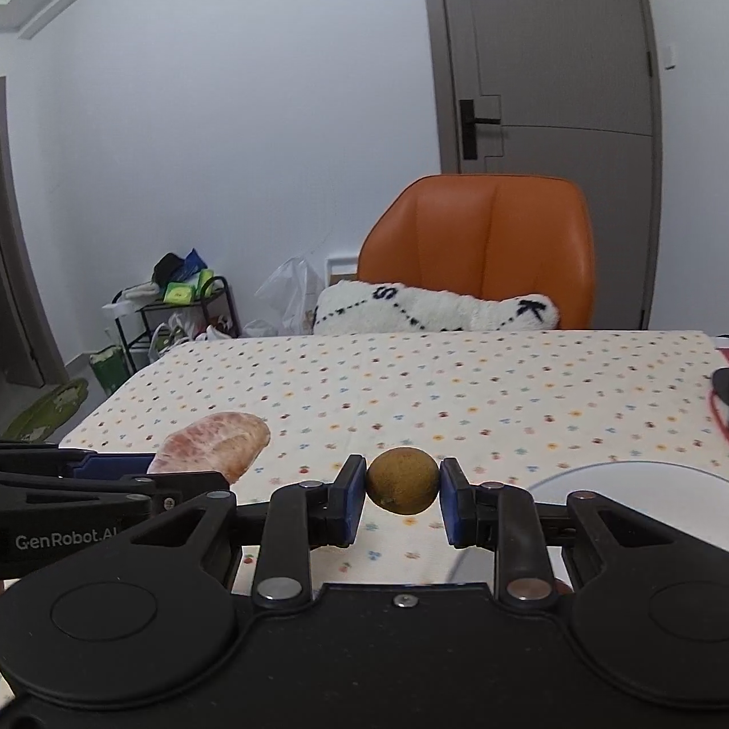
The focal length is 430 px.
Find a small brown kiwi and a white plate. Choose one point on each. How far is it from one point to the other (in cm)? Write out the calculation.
Small brown kiwi: at (404, 482), depth ≈ 12.5 cm
White plate: at (699, 503), depth ≈ 19.9 cm
Gap across the image ≈ 18.0 cm
Depth gap = 19.9 - 12.5 = 7.4 cm
Total distance = √(gap across the image² + depth gap²) = √(18.0² + 7.4²) = 19.5 cm
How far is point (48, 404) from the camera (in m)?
1.902
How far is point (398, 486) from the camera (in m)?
0.125
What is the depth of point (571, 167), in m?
1.418
